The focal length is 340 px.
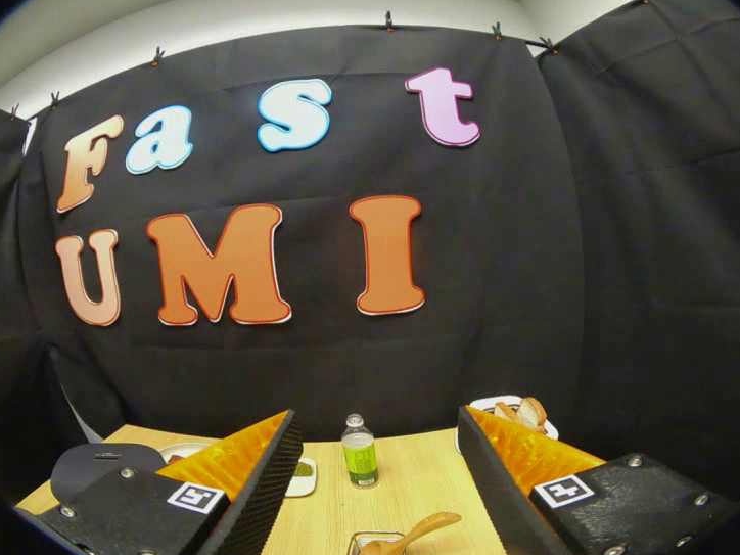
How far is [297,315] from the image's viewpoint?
0.74 m

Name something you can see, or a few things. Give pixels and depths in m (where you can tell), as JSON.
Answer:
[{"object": "green bottle", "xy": [358, 453], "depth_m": 0.514}, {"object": "rice cooker", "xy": [100, 465]}, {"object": "small white dish", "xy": [305, 475], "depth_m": 0.575}]

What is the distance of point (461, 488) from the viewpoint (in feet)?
1.63

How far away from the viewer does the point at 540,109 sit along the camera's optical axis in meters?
0.77

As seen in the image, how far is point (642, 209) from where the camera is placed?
0.57m

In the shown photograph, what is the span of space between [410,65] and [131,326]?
44.39 inches

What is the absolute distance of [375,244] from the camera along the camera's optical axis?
0.74 m

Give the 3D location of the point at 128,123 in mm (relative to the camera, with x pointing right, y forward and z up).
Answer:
(-734, 672, 520)

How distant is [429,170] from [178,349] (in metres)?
0.82

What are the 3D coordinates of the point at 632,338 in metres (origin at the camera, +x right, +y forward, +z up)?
(0.650, 0.604, -0.180)

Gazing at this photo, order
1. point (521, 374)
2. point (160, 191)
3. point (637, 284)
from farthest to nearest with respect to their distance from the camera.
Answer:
1. point (521, 374)
2. point (160, 191)
3. point (637, 284)

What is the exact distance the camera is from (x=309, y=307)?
0.74 meters

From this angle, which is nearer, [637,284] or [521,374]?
[637,284]

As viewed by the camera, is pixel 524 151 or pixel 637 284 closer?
pixel 637 284

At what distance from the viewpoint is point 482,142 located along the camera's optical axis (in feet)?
2.47

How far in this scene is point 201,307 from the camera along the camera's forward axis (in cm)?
72.2

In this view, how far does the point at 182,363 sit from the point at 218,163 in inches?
23.42

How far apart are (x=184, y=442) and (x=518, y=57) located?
66.32 inches
